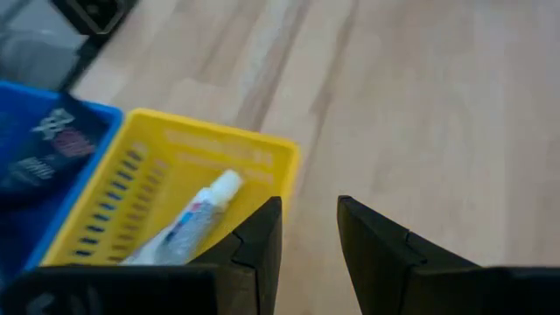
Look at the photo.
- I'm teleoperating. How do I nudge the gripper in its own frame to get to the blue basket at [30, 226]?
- Left by 19.6 cm / down by 6.3 cm / forward by 8.0 cm
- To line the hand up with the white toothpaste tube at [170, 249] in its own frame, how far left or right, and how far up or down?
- Left by 8.1 cm / down by 6.1 cm
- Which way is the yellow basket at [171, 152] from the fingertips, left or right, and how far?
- Left by 9.0 cm
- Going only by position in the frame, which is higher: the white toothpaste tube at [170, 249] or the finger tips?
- The finger tips
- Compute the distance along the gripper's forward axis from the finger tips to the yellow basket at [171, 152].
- 9.9 cm
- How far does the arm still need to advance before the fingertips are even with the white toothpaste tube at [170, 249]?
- 5.1 cm
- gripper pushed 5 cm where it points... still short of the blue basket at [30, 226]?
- Yes
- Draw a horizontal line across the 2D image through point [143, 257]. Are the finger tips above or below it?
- Above
